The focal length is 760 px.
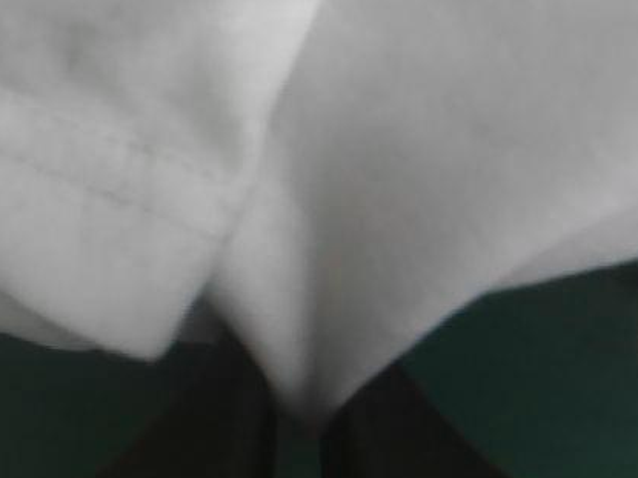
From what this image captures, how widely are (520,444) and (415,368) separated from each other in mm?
20

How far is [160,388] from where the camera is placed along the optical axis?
11.4 centimetres

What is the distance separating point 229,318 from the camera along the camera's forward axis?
3.91 inches

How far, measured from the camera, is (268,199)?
0.308ft

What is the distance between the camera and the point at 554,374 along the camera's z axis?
0.111m

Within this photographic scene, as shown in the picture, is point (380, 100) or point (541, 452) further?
point (541, 452)

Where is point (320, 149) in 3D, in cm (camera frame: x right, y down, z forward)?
(0.0, -1.1, 9.2)

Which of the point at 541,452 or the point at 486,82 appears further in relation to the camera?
the point at 541,452

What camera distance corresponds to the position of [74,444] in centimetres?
11.9

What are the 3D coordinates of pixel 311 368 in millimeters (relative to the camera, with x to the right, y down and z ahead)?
(-1, 16, 100)

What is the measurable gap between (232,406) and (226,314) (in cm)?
1.4

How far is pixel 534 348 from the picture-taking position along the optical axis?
0.357 feet

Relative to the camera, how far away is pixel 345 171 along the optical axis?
3.63 inches

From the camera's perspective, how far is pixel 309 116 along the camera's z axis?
91 mm

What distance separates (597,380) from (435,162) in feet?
0.142

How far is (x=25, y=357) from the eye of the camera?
112mm

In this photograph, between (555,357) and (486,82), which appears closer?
(486,82)

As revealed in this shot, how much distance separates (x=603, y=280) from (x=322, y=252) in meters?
0.038

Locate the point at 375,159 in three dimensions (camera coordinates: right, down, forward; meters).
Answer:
(0.007, -0.010, 0.091)

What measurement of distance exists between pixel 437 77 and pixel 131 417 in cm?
6.8
